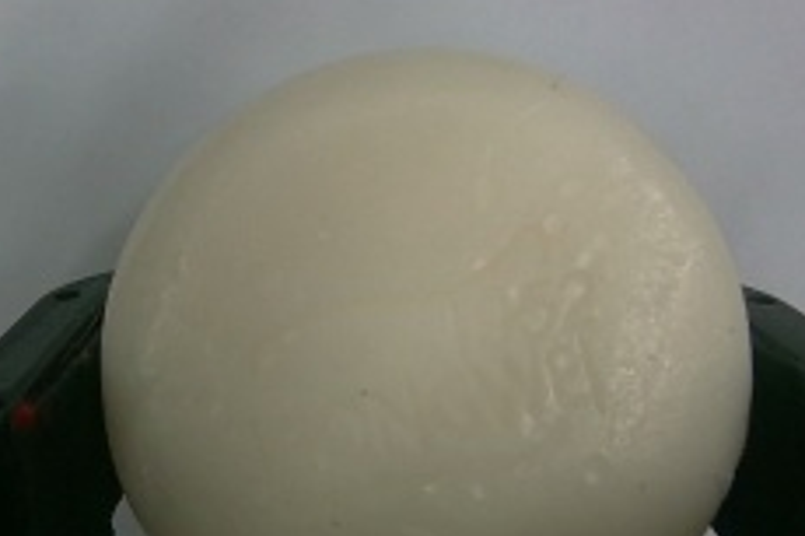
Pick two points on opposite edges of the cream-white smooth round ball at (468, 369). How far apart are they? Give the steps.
Actual size: about 6.1 cm
Endpoints: (106, 369), (747, 369)
Size in pixels = 747 - 106 = 641 px
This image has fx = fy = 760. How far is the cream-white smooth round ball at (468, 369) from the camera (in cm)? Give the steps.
Distance from the camera = focal length * actual size / size in pixels = 760 * 6.1 / 641 = 7.2 cm
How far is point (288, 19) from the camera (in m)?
0.121
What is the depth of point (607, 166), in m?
0.071
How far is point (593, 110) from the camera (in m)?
0.073
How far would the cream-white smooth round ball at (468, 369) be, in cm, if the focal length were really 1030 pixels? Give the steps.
Distance from the camera = focal length * actual size / size in pixels = 1030 * 6.1 / 641 = 9.8 cm
